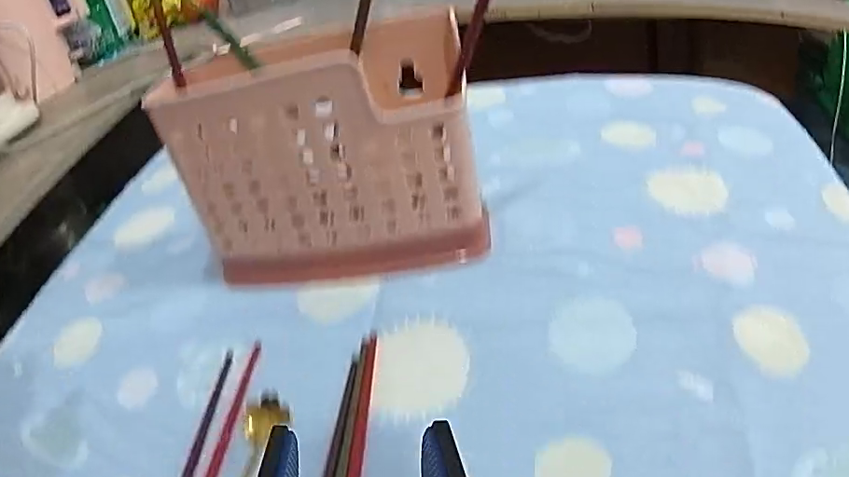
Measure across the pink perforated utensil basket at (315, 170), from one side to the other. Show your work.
Real size ≈ 15.9 cm
Opposite edges: (295, 35), (334, 279)
Size in pixels = √((334 − 295)² + (279 − 35)²) = 247 px
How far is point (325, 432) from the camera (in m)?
0.29
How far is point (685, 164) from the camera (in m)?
0.38
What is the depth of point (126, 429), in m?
0.32
